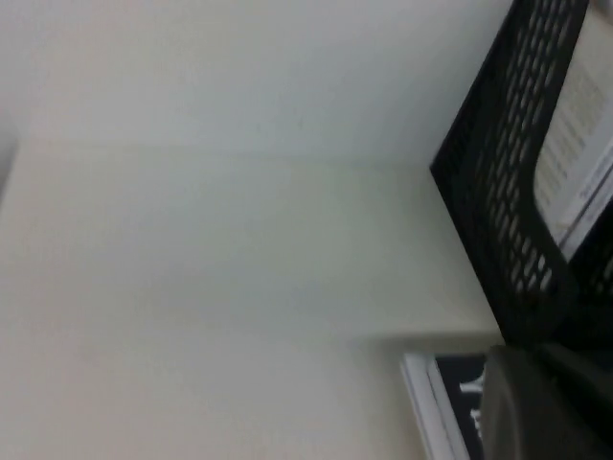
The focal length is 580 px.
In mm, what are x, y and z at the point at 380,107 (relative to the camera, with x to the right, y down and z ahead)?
(80, -134, 595)

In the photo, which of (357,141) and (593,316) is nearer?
(593,316)

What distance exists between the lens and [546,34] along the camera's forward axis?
491 millimetres

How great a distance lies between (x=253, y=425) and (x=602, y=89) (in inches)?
13.78

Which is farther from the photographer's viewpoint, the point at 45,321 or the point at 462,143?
the point at 462,143

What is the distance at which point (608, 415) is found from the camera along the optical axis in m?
0.09

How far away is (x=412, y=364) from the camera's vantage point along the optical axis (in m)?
0.42

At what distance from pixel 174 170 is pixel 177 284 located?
0.14 metres

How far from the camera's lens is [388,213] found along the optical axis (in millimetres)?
602

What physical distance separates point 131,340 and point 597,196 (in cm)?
35.9

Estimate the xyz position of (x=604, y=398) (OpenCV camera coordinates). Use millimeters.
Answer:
(45, 24, 87)

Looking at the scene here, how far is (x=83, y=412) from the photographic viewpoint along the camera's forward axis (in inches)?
15.24

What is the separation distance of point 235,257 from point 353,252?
115mm

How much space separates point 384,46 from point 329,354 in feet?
0.96

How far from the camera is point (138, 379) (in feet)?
1.35

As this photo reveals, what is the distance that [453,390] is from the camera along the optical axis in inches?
16.01

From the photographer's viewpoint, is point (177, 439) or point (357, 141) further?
point (357, 141)

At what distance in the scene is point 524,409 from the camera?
0.09 m

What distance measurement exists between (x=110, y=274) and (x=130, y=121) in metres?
0.17

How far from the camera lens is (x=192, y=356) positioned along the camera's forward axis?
1.425ft

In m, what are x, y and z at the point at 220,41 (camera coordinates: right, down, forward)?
(-0.073, -0.175, 0.519)
